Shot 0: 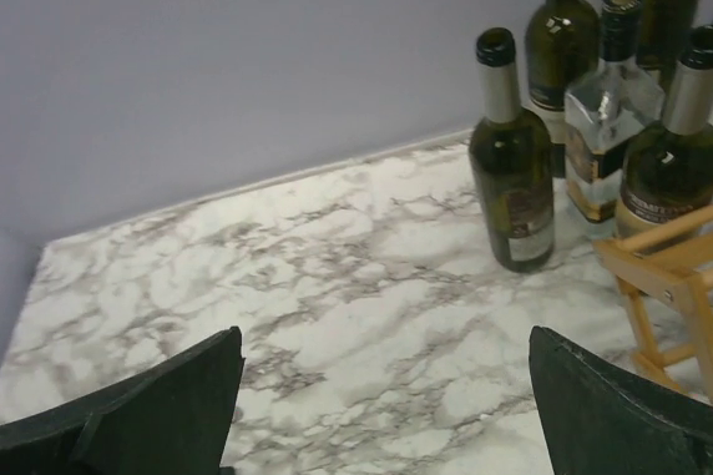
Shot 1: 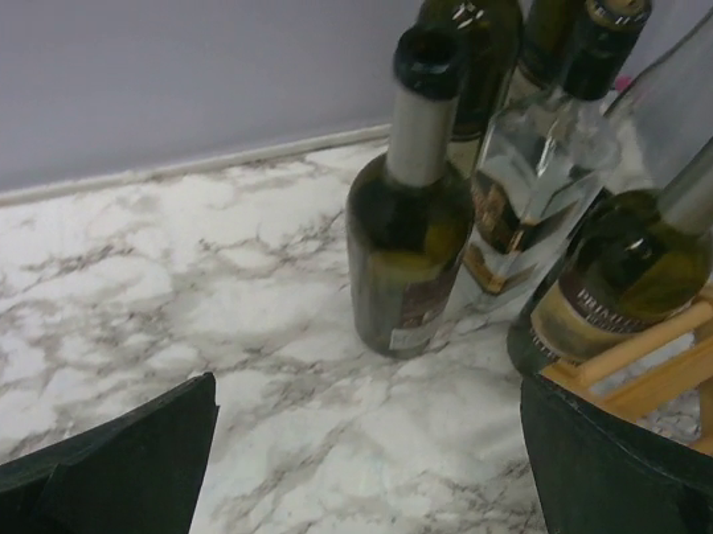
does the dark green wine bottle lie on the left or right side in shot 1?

right

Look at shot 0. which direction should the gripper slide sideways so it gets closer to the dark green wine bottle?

right

